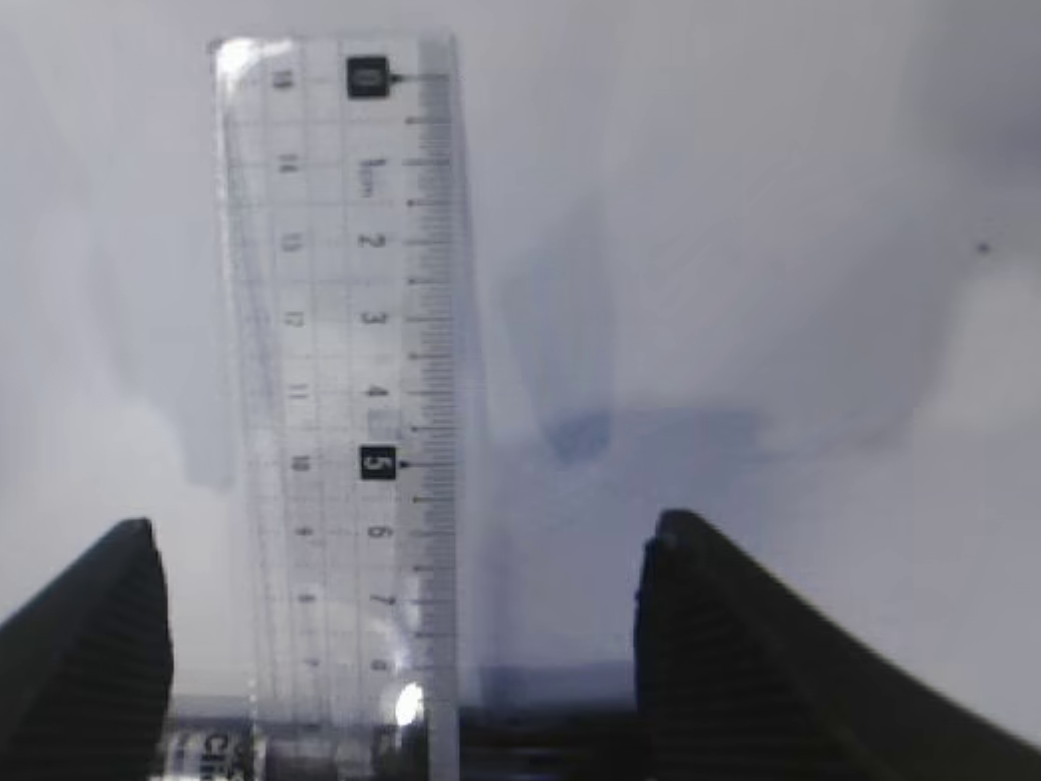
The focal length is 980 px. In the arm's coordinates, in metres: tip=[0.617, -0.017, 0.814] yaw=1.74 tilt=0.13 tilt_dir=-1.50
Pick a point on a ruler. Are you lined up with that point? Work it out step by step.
Ruler: at (348, 396)
Where the gripper would land: (407, 480)
Gap right in the image ≈ -0.008 m
Gap up in the image ≈ 0.012 m
Image right, in the arm's axes = (cos(yaw), sin(yaw)) = (cos(1.74), sin(1.74)) = (-0.168, 0.986)
Image up, in the arm's axes = (-sin(yaw), cos(yaw)) = (-0.986, -0.168)
Move = gap right · image right + gap up · image up = -0.008 · (-0.168, 0.986) + 0.012 · (-0.986, -0.168) = (-0.010, -0.010) m
New position = tip + move = (0.617, -0.017) + (-0.010, -0.010) = (0.607, -0.027) m
Distance to move = √((-0.010)² + (-0.010)²) = 0.014 m
Lined up (within 0.02 m)? 0.014 < 0.02, so yes
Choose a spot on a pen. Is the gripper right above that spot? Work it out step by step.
Pen: at (404, 776)
Where the gripper would land: (407, 480)
Gap right in the image ≈ 0.000 m
Gap up in the image ≈ -0.046 m
Image right, in the arm's axes = (cos(yaw), sin(yaw)) = (cos(1.74), sin(1.74)) = (-0.168, 0.986)
Image up, in the arm's axes = (-sin(yaw), cos(yaw)) = (-0.986, -0.168)
Move = gap right · image right + gap up · image up = 0.000 · (-0.168, 0.986) + (-0.046) · (-0.986, -0.168) = (0.045, 0.008) m
New position = tip + move = (0.617, -0.017) + (0.045, 0.008) = (0.662, -0.009) m
Distance to move = √(0.045² + 0.008²) = 0.046 m
Lined up (within 0.02 m)? 0.046 ≥ 0.02, so no
